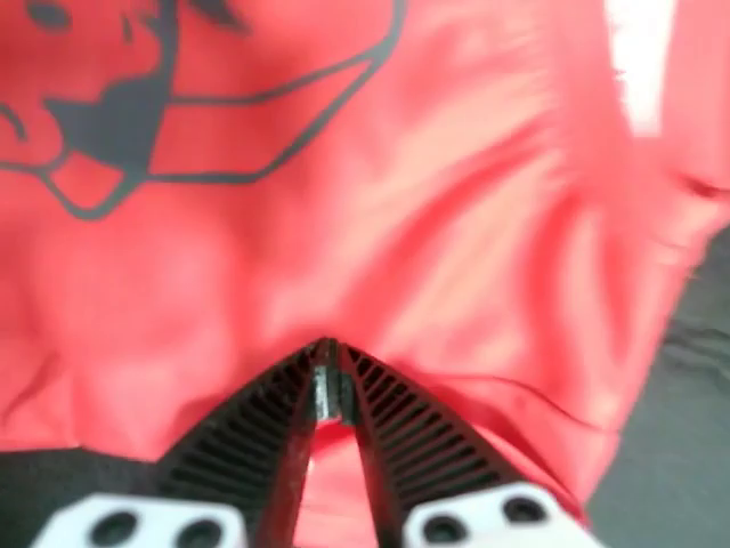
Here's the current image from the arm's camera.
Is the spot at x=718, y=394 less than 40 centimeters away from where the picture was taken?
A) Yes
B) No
A)
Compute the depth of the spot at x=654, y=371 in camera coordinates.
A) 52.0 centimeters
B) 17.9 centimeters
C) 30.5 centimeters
B)
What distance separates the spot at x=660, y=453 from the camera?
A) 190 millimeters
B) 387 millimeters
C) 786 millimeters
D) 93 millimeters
A)
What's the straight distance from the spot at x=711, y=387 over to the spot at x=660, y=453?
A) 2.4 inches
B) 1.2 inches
B)
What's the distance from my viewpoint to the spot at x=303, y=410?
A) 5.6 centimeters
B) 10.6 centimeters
B)
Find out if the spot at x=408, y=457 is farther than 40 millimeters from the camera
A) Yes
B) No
A)
